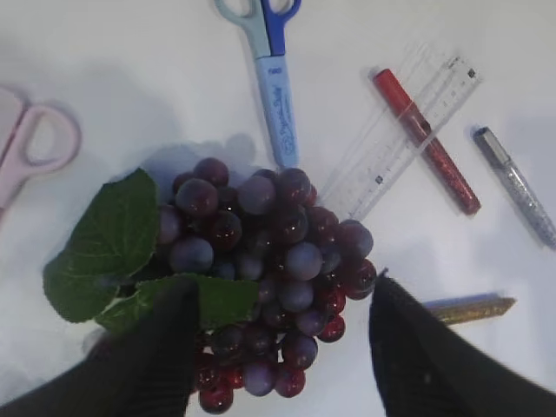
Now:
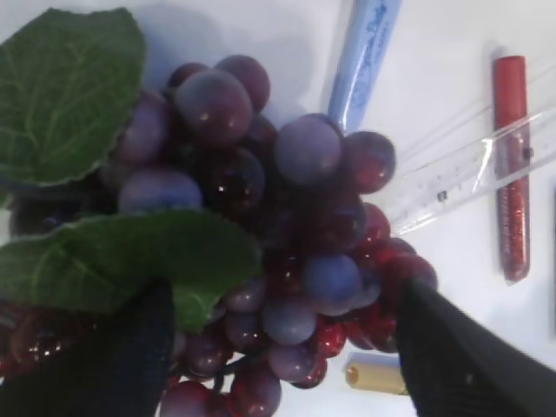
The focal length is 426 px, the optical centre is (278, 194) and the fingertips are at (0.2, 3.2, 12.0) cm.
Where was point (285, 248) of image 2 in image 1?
[271, 252]
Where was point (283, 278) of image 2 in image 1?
[280, 270]
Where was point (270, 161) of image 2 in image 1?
[239, 208]
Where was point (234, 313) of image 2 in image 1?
[264, 305]
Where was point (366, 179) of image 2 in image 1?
[294, 195]
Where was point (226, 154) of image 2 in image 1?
[214, 216]
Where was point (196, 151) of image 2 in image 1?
[199, 221]
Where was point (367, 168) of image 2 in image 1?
[293, 189]
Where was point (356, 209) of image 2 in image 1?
[296, 213]
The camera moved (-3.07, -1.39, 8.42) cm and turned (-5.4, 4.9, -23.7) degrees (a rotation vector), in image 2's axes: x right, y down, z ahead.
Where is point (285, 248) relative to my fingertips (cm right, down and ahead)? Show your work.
Match in image 1: (271, 252)
Lens distortion: small
Corrected for the turn = (271, 252) rotated by (5.4, -4.9, 23.7) degrees = (221, 198)
Disparity in x = 221 - 285 = -64 px
Pixels from centre = 221 - 278 = -57 px
Depth = (focal length * move right - pixels from centre * move ahead) / disparity = (426 * (-3.07) - (-57) * 8.42) / (-64) = (-1307.82 - (-479.94)) / (-64) = -827.88 / (-64) = 12.9 cm
Right of the camera = (x - centre x) * depth / focal length = (285 - 278) * 12.9 / 426 = 0.2 cm
Down from the camera = (y - centre y) * depth / focal length = (248 - 194) * 12.9 / 426 = 1.6 cm
From the fingertips = (right, down, depth) - fingertips = (0.2, 1.6, 12.9) - (0.2, 3.2, 12.0) = (0.0, -1.6, 0.9) cm
Would closing now pinch that exact spot? maybe
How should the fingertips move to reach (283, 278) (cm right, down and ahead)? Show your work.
Match in image 1: (280, 270)
Lens distortion: small
Corrected for the turn = (280, 270) rotated by (5.4, -4.9, 23.7) degrees = (222, 218)
Disparity in x = 222 - 283 = -61 px
Pixels from centre = 222 - 278 = -56 px
Depth = (focal length * move right - pixels from centre * move ahead) / disparity = (426 * (-3.07) - (-56) * 8.42) / (-61) = (-1307.82 - (-471.52)) / (-61) = -836.3 / (-61) = 13.7 cm
Right of the camera = (x - centre x) * depth / focal length = (283 - 278) * 13.7 / 426 = 0.2 cm
Down from the camera = (y - centre y) * depth / focal length = (278 - 194) * 13.7 / 426 = 2.7 cm
From the fingertips = (right, down, depth) - fingertips = (0.2, 2.7, 13.7) - (0.2, 3.2, 12.0) = (0.0, -0.5, 1.7) cm
Would closing now pinch that exact spot? no
